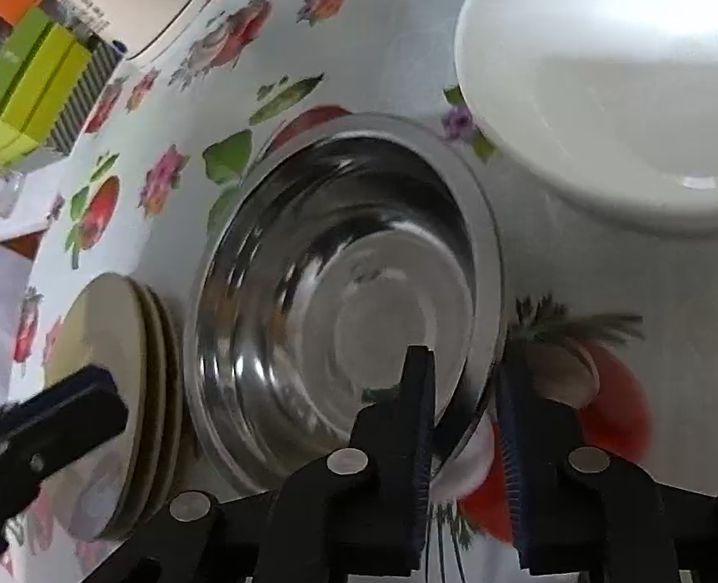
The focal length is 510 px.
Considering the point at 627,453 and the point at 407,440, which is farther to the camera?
the point at 627,453

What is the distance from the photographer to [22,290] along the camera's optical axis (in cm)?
108.3

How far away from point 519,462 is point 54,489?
0.962 feet

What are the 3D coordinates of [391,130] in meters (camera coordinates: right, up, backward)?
(0.009, 0.047, -0.146)

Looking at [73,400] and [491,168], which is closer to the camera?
[73,400]

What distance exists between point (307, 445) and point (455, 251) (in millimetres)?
82

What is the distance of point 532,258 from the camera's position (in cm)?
15.8

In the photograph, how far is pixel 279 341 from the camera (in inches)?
7.38

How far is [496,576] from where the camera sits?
134mm

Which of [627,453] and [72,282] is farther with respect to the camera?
[72,282]

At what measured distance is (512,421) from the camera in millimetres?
93

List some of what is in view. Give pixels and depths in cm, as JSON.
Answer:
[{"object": "steel bowl", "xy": [333, 293], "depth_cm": 18.4}, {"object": "large white bowl", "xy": [690, 38], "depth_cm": 11.3}]

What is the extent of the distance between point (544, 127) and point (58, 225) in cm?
50.2

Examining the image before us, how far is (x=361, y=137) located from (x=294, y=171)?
0.029 m

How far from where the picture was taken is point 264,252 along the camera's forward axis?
0.187m

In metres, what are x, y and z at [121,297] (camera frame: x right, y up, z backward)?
(-0.125, -0.006, -0.248)

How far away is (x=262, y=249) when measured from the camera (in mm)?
186

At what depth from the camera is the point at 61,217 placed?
46.3 cm
